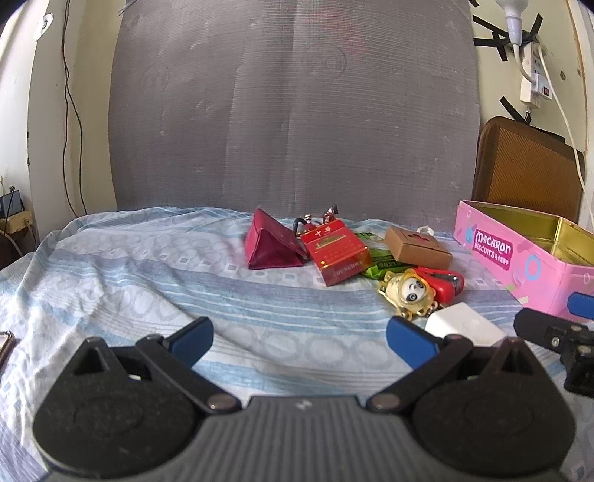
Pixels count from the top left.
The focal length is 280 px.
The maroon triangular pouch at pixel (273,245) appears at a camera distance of 310 millimeters.
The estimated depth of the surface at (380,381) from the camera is 161 millimeters.
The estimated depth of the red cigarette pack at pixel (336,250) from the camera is 289 millimeters.
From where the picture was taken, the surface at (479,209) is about 436 millimeters away.
